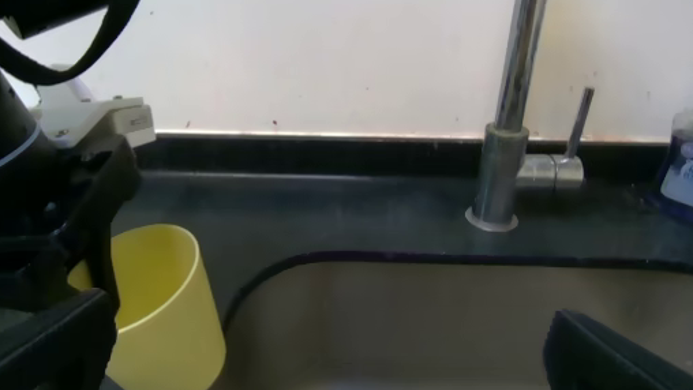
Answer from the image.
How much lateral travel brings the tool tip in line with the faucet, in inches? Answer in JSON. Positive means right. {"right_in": 6.2}
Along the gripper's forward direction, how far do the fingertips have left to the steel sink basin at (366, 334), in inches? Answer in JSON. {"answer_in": 7.2}
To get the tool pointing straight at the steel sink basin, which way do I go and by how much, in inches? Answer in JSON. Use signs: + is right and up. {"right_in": 1.0, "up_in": -8.4}
